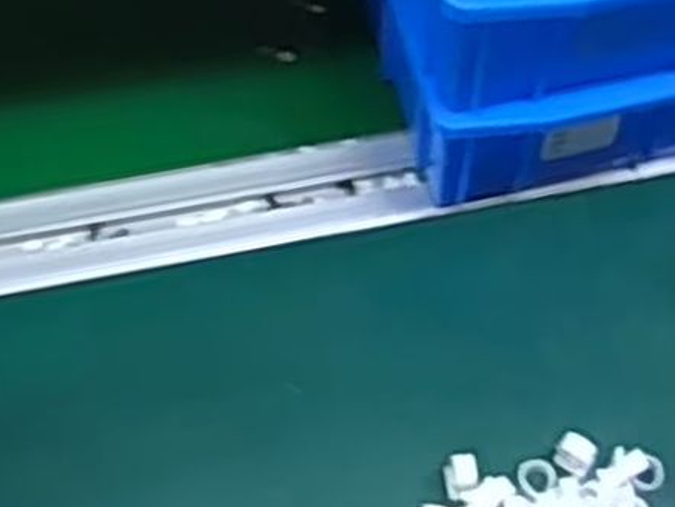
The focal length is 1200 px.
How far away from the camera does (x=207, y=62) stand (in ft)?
2.280

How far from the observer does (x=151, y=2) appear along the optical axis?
0.679 metres

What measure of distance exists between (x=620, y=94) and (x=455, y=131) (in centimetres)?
6.3

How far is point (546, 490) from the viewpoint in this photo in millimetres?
398

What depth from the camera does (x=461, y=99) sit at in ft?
1.345

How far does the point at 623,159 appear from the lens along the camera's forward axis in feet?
1.568

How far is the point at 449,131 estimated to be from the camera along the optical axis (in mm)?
421

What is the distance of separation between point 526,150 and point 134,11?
11.84 inches

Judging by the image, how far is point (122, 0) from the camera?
67.3 cm

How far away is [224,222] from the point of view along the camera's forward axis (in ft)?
1.560

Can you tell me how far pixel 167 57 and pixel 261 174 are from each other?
22.4cm

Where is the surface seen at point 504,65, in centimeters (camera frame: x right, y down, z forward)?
(5.5, -6.2, 39.9)

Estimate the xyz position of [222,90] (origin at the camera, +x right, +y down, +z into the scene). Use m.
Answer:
(-0.065, -0.092, 0.701)

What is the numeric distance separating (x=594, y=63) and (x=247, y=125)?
1.064 ft

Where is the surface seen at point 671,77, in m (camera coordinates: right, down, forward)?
(0.119, -0.063, 0.428)

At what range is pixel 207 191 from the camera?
0.486 metres
